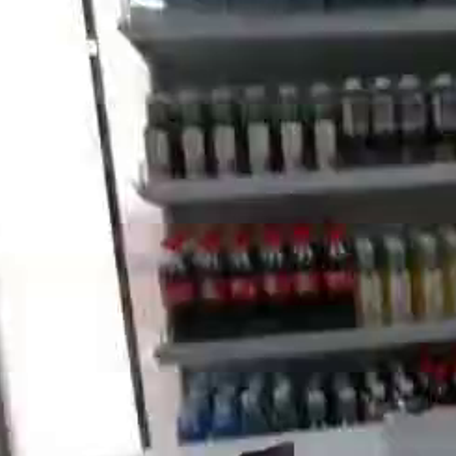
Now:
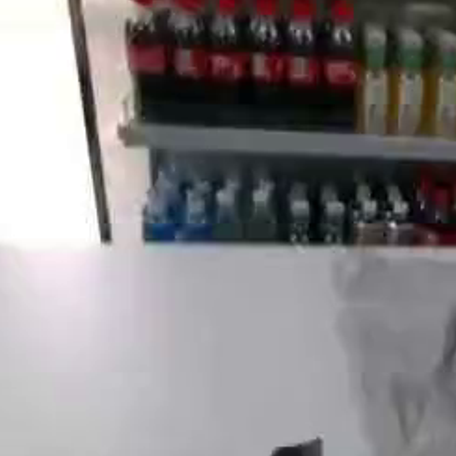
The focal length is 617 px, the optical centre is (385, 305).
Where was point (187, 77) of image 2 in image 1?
[211, 302]
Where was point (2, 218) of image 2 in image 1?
[51, 441]
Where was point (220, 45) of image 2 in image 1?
[237, 272]
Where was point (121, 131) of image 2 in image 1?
[157, 353]
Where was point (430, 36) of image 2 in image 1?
[411, 239]
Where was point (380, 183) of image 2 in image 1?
[386, 367]
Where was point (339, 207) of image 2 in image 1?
[351, 393]
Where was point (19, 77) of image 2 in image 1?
[66, 317]
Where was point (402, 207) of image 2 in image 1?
[408, 385]
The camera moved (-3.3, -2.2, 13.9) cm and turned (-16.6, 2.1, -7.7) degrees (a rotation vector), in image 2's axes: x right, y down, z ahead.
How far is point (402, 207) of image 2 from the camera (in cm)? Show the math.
Match in image 1: (408, 385)
Lens distortion: small
With the camera's turn undone = (408, 385) rotated by (16.6, -2.1, 7.7) degrees = (386, 206)
Shift in x = 386 - 402 = -16 px
Pixels from centre = 386 - 385 = 1 px
Depth = (focal length · move right - pixels from centre · move ahead) / shift = (617 · (-3.3) - 1 · 13.9) / (-16) = (-2036.1 - 13.9) / (-16) = -2050 / (-16) = 128.1 cm
